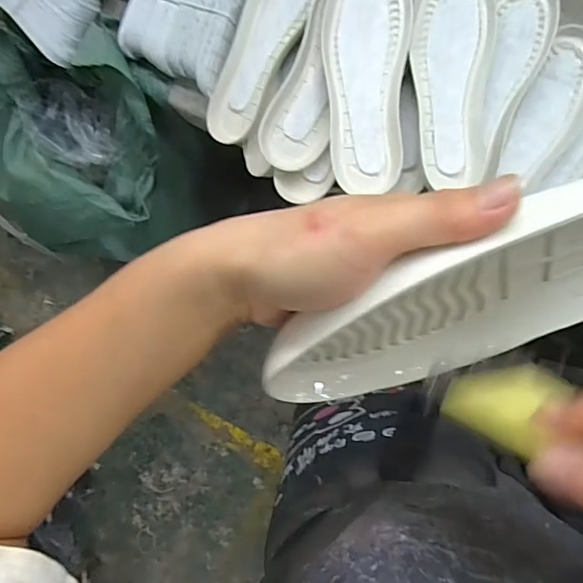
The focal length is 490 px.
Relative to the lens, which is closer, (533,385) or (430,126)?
(533,385)

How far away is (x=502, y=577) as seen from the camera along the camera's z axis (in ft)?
0.868

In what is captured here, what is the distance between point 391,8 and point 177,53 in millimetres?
270

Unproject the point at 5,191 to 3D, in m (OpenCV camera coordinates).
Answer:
(-0.514, -0.177, 0.906)

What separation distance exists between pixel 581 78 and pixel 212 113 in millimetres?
450

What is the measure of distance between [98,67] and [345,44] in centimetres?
32.7

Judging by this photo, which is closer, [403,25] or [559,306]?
[559,306]

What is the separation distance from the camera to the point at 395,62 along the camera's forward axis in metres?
0.550

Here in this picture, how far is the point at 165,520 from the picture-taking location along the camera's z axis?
1412mm

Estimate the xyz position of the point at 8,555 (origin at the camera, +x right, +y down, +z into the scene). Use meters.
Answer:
(-0.132, 0.124, 0.227)

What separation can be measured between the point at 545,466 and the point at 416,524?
0.455 ft

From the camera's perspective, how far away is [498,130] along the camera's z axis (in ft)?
1.853

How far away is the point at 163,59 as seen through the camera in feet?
2.107

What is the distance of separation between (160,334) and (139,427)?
1.301 metres

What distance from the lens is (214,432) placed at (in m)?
1.387

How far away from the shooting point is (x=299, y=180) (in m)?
0.603

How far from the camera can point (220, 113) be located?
659 millimetres

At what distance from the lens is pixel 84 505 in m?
1.433

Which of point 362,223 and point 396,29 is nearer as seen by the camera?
point 362,223

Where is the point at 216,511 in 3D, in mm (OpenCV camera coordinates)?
(-214, 630, 1372)

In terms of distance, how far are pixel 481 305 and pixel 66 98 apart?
0.822 metres

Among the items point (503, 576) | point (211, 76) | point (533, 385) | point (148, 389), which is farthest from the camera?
point (211, 76)

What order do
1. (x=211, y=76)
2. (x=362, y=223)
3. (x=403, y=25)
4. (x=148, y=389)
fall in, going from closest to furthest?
(x=362, y=223), (x=148, y=389), (x=403, y=25), (x=211, y=76)
